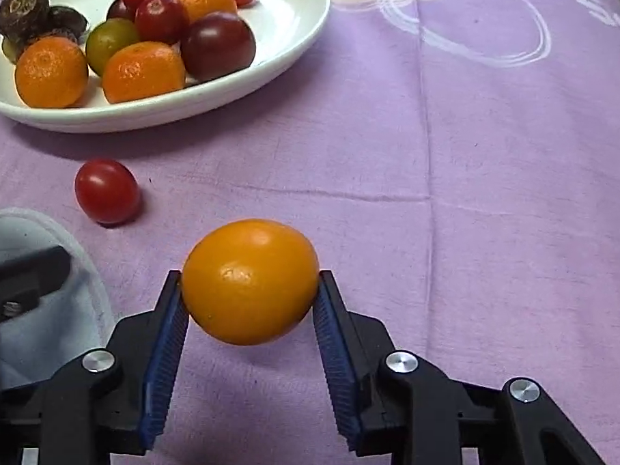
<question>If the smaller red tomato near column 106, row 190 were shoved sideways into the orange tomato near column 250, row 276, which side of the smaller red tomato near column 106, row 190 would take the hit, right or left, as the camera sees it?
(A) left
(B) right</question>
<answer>B</answer>
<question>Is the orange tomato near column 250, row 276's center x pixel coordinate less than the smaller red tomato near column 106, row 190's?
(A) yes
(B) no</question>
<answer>B</answer>
